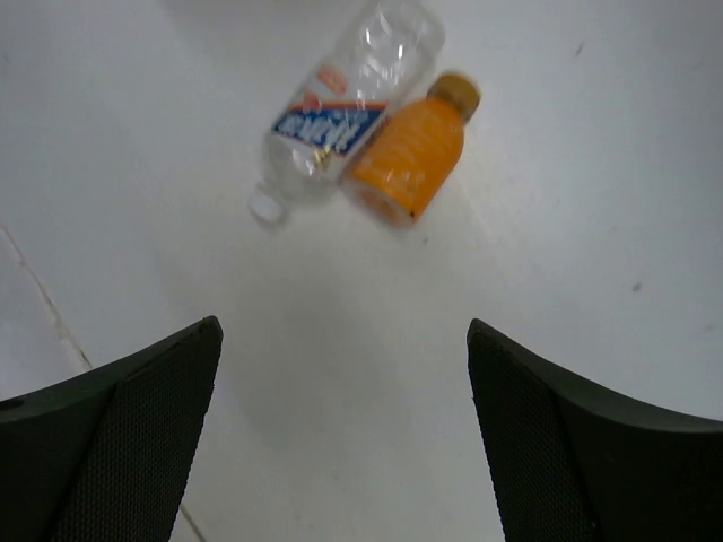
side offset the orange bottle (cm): right by 4.4
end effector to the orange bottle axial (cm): 19.3
